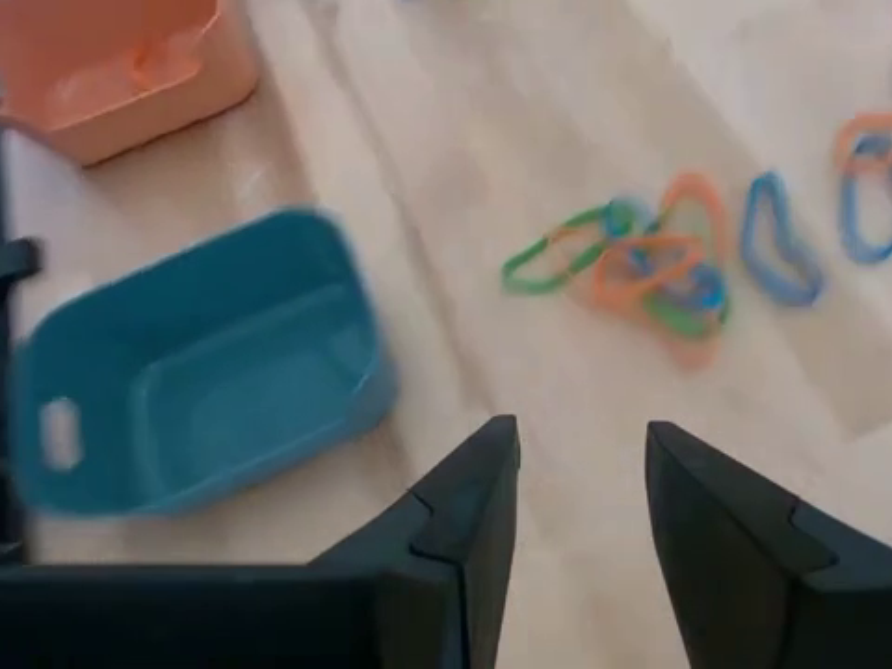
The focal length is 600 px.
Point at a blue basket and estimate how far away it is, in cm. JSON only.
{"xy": [216, 365], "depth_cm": 31.4}
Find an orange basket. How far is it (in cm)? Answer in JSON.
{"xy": [95, 73], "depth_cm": 40.9}
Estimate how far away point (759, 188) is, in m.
0.326
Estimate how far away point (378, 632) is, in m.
0.035
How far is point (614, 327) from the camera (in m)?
0.302
